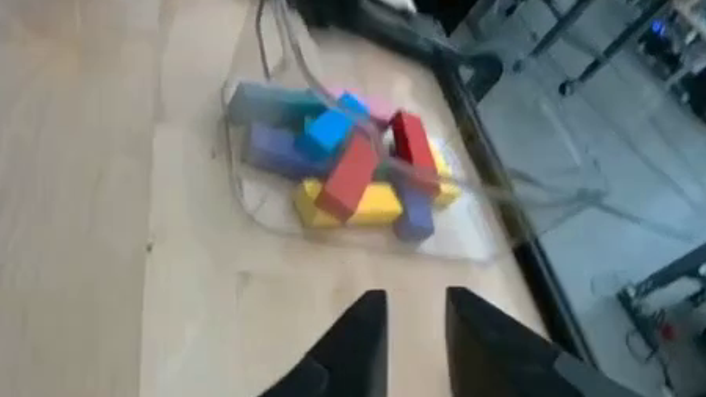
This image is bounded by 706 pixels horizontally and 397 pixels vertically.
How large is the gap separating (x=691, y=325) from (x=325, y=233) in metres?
2.932

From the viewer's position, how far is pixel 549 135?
0.426 metres

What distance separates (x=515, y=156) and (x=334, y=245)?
0.771ft

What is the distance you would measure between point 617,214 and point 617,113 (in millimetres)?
1278

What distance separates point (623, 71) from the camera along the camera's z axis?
13.607 ft

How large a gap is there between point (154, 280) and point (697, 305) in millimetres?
3127

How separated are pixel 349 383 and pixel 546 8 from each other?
407.4 cm

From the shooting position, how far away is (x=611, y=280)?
244.7 cm

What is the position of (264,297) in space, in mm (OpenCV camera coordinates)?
(-48, 54, 274)

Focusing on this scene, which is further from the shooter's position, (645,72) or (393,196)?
(645,72)

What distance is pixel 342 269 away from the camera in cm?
31.9

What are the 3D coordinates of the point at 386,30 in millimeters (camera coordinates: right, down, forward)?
(36, -179, 551)

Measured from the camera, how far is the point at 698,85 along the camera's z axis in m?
4.008

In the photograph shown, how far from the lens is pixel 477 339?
0.257 ft

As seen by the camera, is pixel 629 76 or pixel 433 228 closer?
pixel 433 228

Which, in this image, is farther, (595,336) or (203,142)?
(595,336)

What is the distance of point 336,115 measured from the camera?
347 millimetres

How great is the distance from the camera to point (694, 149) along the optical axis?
4.014 m

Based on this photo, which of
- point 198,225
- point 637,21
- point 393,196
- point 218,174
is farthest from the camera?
point 637,21

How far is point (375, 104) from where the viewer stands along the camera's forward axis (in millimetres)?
471

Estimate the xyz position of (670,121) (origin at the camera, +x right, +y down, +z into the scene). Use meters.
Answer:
(2.628, -0.635, 4.165)

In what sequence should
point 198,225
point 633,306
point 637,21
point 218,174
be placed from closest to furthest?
point 198,225
point 218,174
point 633,306
point 637,21

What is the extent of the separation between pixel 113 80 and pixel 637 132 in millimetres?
4252
